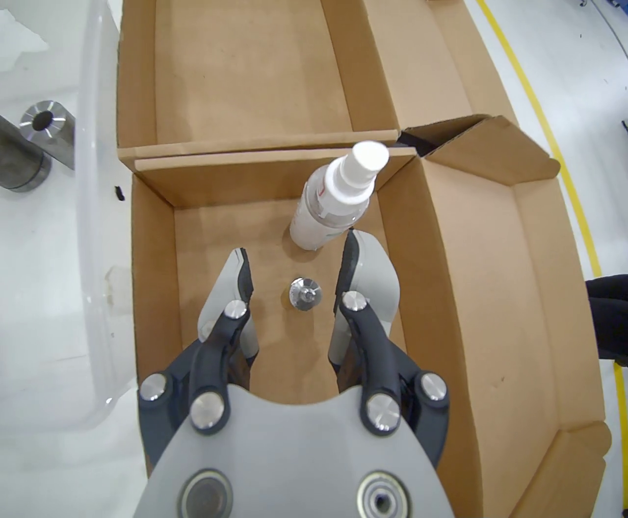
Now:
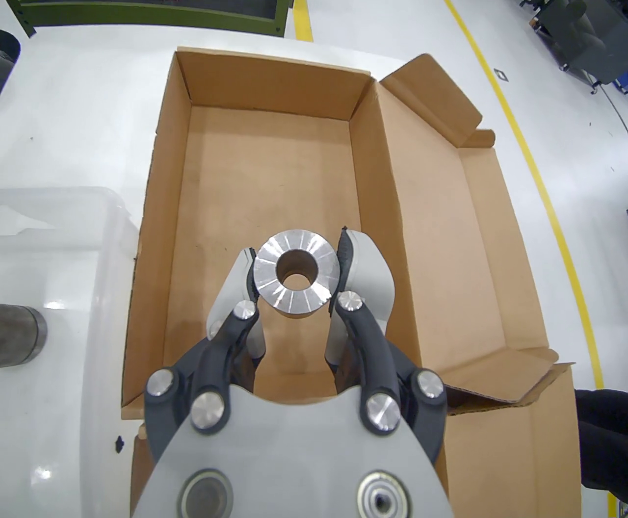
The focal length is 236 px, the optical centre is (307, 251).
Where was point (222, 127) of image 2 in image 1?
out of view
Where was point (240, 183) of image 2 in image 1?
[209, 23]
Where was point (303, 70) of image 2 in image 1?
out of view
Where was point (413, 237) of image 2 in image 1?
[377, 26]
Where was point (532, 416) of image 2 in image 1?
[523, 227]
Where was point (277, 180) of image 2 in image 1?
[245, 19]
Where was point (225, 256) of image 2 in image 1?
[203, 82]
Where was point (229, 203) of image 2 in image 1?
[201, 40]
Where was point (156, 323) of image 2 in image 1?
[144, 122]
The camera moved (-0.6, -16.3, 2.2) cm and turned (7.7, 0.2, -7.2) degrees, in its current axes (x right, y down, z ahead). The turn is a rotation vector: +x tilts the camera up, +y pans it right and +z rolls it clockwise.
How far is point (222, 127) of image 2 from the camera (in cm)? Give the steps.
Same point in image 1: out of view, so can't triangulate
Depth by eye ~ 27.8 cm
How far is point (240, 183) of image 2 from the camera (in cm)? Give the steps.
Same point in image 1: (209, 23)
Lens distortion: too large to triangulate
Depth by eye ~ 26.4 cm
